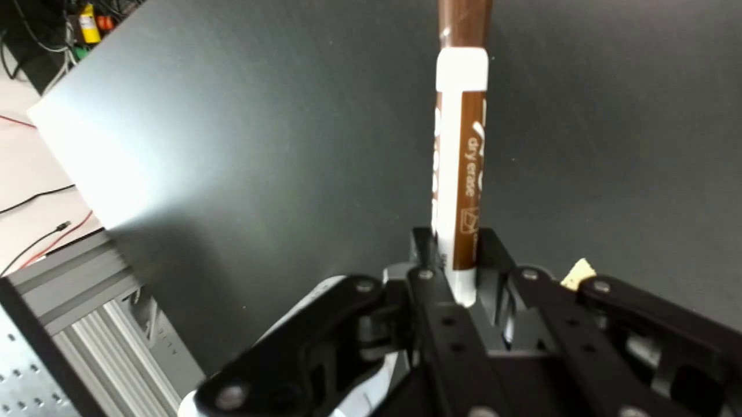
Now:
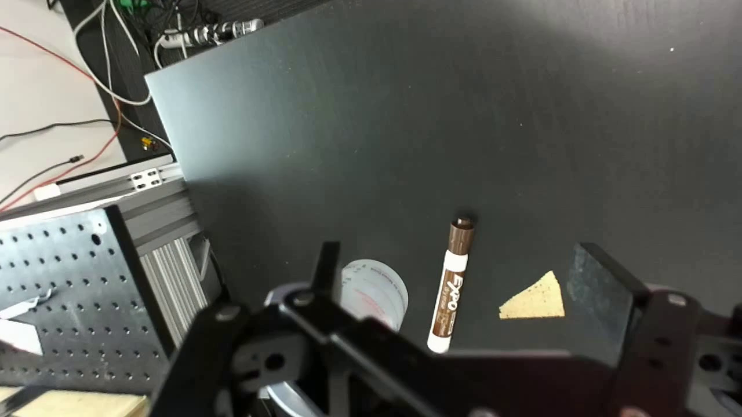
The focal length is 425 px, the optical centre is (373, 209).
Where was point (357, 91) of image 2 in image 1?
[268, 67]
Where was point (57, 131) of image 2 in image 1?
[40, 201]
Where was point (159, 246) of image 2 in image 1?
[80, 316]
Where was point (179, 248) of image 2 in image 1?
[113, 313]
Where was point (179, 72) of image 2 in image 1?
[63, 97]
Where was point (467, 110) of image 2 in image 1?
[415, 56]
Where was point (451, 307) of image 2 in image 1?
hidden
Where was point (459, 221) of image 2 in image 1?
hidden
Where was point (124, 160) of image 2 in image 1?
hidden
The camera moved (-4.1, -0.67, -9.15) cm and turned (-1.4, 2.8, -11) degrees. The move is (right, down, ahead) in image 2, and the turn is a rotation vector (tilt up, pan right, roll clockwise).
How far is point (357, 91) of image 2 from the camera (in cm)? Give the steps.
Match in image 1: (268, 67)
Lens distortion: small
With the camera's turn undone = (268, 67) rotated by (1.4, -2.8, 11) degrees = (276, 34)
Parallax in x = 276 − 357 = -81 px
Pixels from centre = 276 − 373 = -97 px
Depth = (focal length × move right − pixels from centre × move ahead) / parallax = (425 × (-4.1) − (-97) × (-9.15)) / (-81) = (-1742.5 − 887.55) / (-81) = -2630.05 / (-81) = 32.5 cm
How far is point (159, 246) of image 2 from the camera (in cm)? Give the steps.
Match in image 1: (80, 316)
Lens distortion: small
With the camera's turn undone = (80, 316) rotated by (1.4, -2.8, 11) degrees = (35, 247)
Parallax in x = 35 − 159 = -124 px
Pixels from centre = 35 − 373 = -338 px
Depth = (focal length × move right − pixels from centre × move ahead) / parallax = (425 × (-4.1) − (-338) × (-9.15)) / (-124) = (-1742.5 − 3092.7) / (-124) = -4835.2 / (-124) = 39.0 cm
